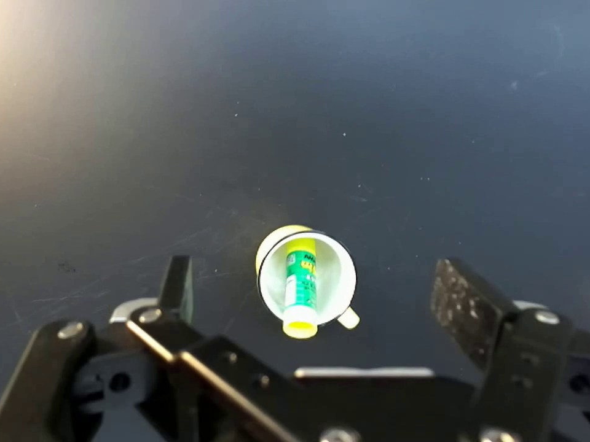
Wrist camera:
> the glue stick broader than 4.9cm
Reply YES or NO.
NO
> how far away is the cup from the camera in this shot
around 45.0cm
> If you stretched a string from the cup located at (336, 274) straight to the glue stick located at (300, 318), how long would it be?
around 7.2cm
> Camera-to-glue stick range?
around 40.3cm
